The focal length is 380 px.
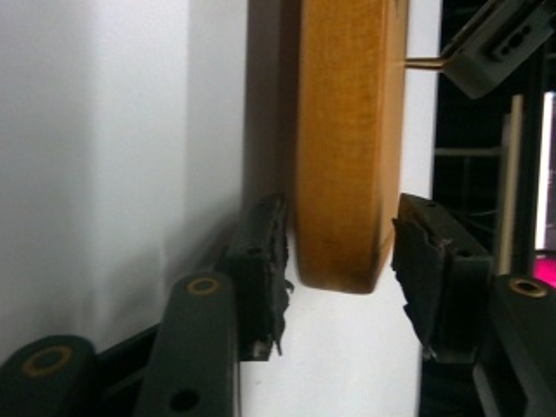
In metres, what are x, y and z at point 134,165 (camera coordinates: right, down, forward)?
(-0.030, -0.009, 0.081)

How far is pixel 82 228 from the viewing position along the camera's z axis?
72mm

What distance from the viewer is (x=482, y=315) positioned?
0.068m

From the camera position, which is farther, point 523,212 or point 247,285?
point 523,212

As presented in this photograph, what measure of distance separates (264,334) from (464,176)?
2207mm

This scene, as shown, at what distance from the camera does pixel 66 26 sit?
6.6cm

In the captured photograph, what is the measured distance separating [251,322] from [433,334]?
1.41 inches

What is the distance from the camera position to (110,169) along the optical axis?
0.249ft

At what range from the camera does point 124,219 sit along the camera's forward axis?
0.080 meters

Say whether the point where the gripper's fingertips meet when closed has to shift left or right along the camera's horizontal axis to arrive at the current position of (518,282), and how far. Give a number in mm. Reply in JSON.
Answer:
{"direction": "right", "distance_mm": 27}

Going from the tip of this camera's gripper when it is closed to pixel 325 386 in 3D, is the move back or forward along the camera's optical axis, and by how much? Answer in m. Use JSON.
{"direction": "forward", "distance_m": 0.077}

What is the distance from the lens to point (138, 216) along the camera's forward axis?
0.082 metres

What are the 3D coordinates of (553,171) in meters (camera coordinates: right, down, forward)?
(1.407, -0.191, 1.824)

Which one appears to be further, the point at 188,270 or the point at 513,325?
the point at 188,270

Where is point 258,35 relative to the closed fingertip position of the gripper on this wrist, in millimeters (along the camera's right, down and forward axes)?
(-22, -61, 3)

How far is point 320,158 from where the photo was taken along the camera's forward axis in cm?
8.4

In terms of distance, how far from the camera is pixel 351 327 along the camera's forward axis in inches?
8.69

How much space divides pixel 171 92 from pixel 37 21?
0.029m

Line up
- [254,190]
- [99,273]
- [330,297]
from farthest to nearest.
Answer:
[330,297]
[254,190]
[99,273]

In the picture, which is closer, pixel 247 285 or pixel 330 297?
pixel 247 285

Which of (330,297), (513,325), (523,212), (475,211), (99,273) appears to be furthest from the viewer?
(475,211)

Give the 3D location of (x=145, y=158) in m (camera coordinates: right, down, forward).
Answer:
(-0.028, -0.011, 0.083)

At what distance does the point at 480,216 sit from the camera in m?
1.957

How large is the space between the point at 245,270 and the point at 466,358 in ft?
0.153

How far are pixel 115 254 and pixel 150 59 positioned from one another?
0.136 feet

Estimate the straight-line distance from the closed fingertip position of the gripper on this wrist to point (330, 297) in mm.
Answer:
83
